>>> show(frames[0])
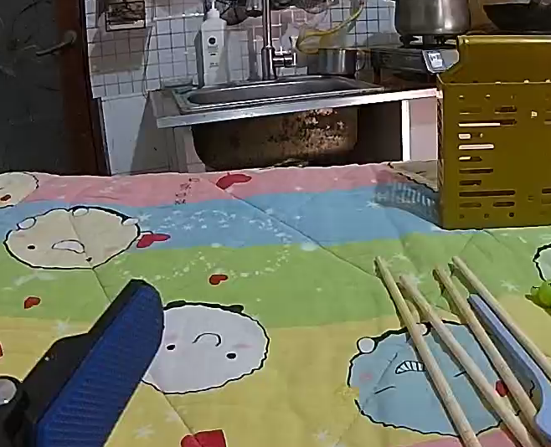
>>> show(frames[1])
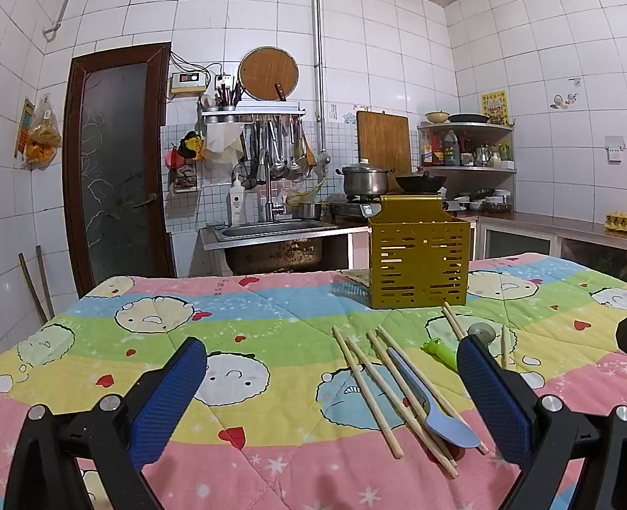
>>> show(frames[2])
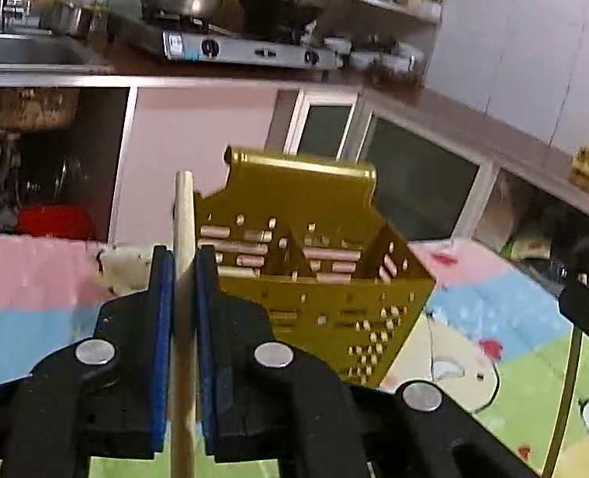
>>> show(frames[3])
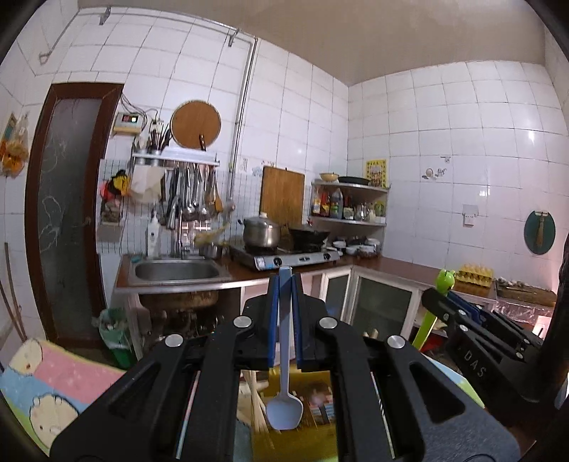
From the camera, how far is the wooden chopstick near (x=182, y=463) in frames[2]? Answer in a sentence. The wooden chopstick near (x=182, y=463) in frames[2] sits about 11 centimeters away.
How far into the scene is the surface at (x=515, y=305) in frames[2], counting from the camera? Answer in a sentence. That's 52 centimeters.
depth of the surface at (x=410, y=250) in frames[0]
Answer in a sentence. It's 40 centimeters away.
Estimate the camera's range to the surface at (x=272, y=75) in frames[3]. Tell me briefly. Around 163 centimeters.
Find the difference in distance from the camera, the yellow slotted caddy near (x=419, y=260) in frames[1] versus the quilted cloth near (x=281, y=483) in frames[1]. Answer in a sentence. Depth difference is 27 centimeters.
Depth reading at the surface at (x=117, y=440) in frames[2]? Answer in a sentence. It's about 6 centimeters away.
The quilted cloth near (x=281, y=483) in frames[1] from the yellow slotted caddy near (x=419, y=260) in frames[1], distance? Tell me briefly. Straight line: 35 centimeters.
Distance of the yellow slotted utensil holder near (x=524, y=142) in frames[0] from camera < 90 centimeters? yes
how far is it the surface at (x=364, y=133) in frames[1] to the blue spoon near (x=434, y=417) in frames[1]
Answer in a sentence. They're about 193 centimeters apart.
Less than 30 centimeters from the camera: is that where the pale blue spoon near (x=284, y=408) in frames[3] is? yes
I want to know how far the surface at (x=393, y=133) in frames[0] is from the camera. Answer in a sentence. I'd estimate 132 centimeters.
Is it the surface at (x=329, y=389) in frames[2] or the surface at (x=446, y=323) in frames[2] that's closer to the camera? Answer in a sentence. The nearer one is the surface at (x=329, y=389) in frames[2].
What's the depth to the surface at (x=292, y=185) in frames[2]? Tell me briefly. Approximately 31 centimeters.
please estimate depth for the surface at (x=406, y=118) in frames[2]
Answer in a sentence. I'd say 155 centimeters.
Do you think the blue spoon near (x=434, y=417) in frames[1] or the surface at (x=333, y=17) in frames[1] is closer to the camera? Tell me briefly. The blue spoon near (x=434, y=417) in frames[1], it seems.
